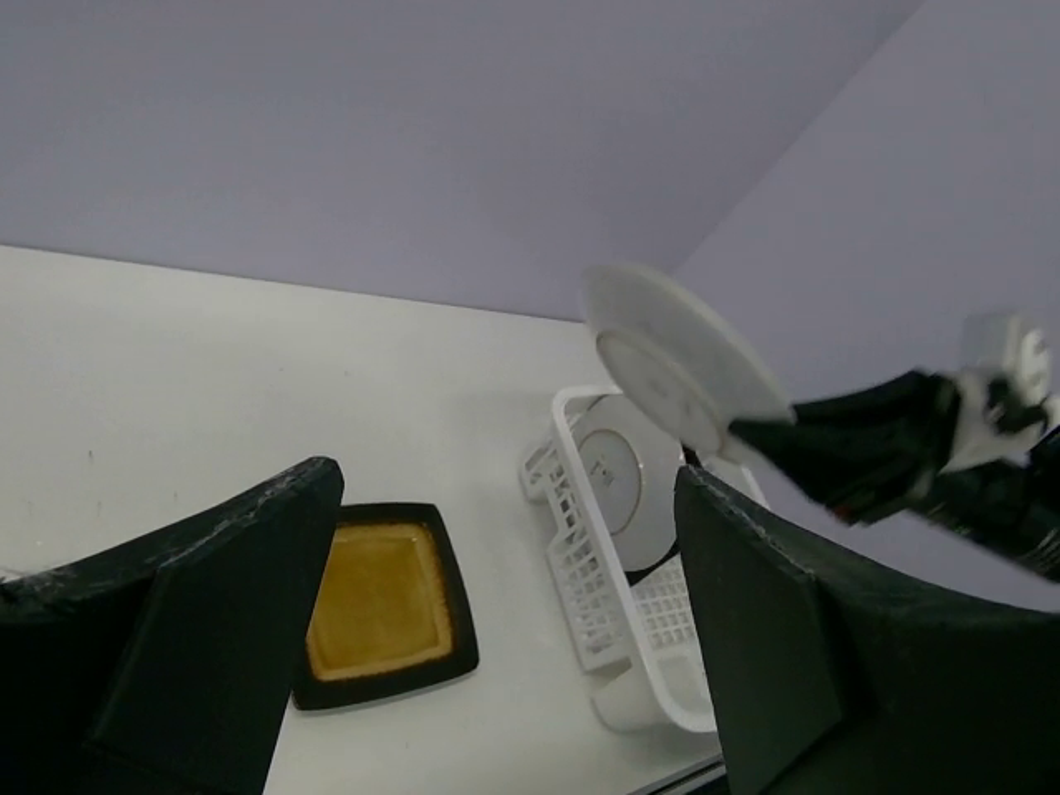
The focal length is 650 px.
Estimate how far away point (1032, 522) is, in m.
0.361
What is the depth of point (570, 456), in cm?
74.6
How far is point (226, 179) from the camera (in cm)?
71.5
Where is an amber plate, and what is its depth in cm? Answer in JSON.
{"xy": [391, 630], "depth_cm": 66.3}
